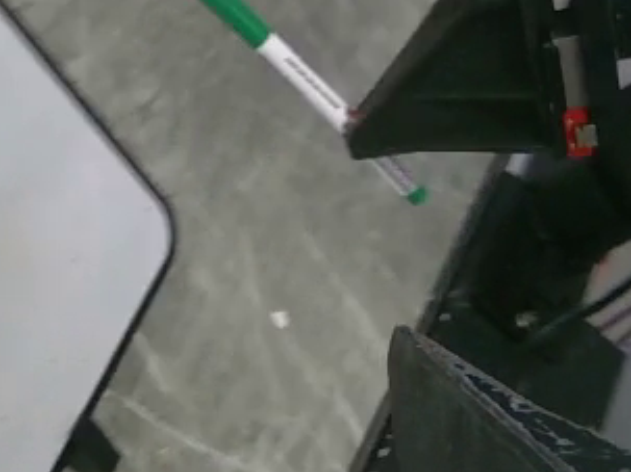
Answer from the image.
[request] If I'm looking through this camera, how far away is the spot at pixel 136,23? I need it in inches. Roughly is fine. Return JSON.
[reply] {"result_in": 21}
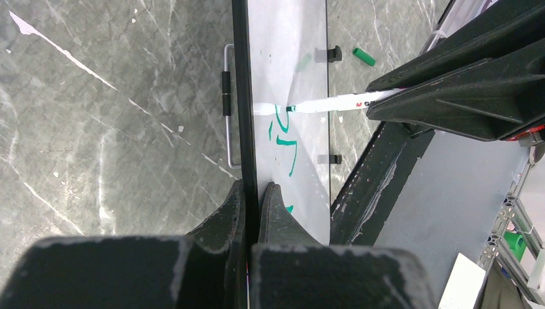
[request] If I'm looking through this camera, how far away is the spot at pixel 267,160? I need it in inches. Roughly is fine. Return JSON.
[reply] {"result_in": 5}
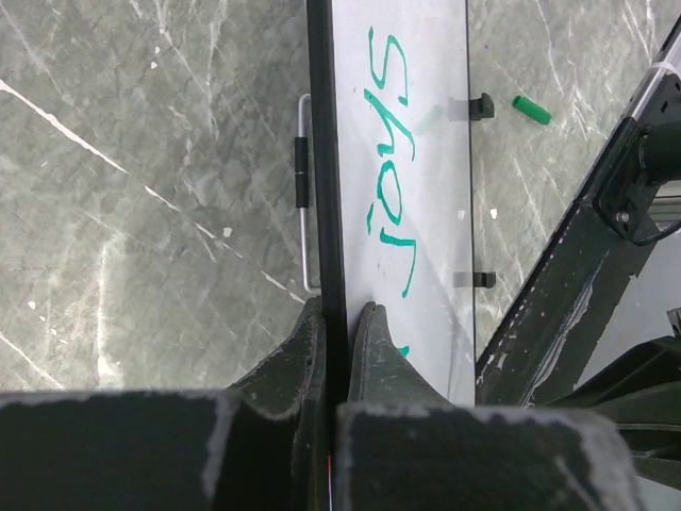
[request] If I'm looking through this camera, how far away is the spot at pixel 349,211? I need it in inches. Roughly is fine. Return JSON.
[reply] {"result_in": 5}
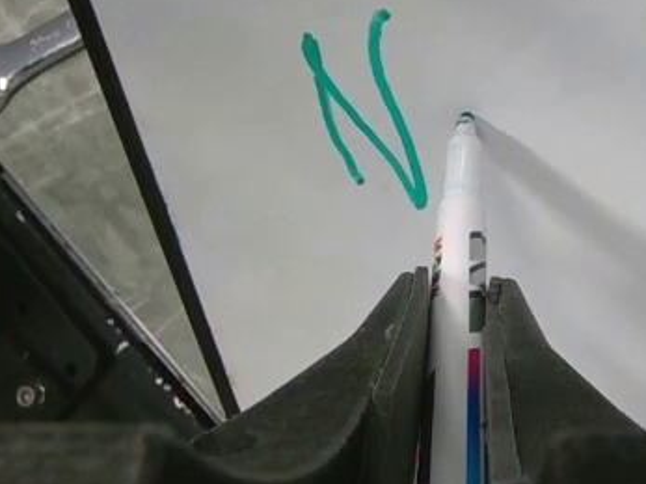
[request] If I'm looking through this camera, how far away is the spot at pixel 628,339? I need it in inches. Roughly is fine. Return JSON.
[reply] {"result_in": 8}
